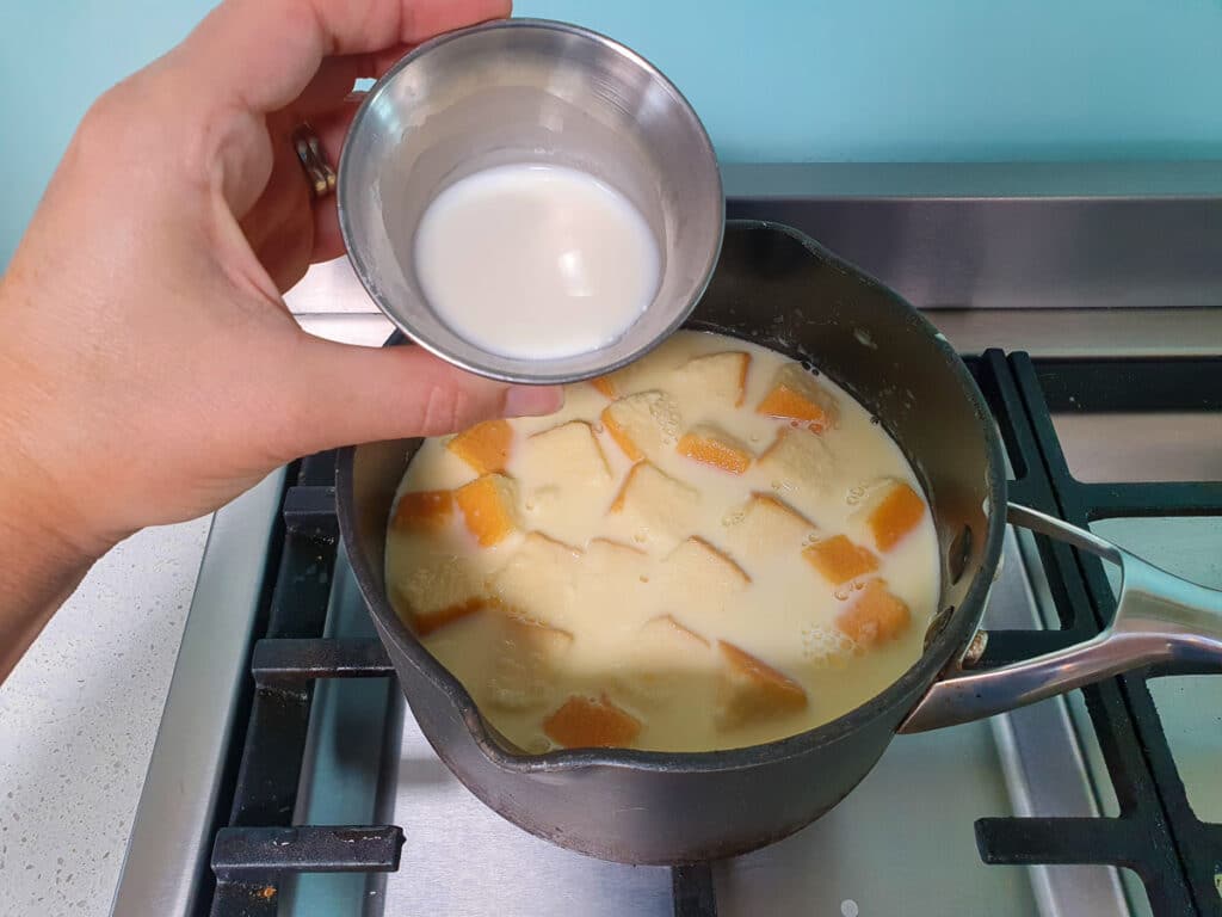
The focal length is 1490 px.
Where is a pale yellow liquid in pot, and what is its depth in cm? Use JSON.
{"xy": [665, 576], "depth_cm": 41.0}
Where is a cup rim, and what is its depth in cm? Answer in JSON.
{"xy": [479, 355], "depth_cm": 33.5}
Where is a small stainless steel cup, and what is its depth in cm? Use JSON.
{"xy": [528, 125], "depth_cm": 38.0}
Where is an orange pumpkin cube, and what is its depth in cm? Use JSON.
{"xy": [592, 724], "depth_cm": 37.3}
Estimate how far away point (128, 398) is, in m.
0.334
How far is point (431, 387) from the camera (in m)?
0.341
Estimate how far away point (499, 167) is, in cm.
38.5
